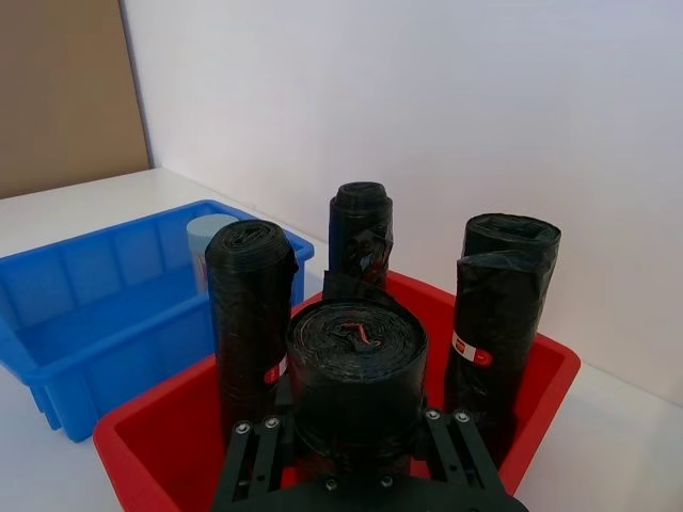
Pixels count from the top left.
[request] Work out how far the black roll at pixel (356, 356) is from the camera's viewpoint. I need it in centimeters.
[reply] Maybe 12.5 centimeters.
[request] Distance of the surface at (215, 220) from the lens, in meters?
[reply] 0.404 meters or so.
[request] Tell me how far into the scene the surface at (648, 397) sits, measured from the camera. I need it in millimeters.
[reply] About 336 millimeters.
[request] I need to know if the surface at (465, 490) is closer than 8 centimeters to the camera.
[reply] Nope.
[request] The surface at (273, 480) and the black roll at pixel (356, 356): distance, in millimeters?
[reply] I get 43 millimeters.
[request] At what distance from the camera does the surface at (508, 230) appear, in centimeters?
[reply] I'd estimate 21.4 centimeters.
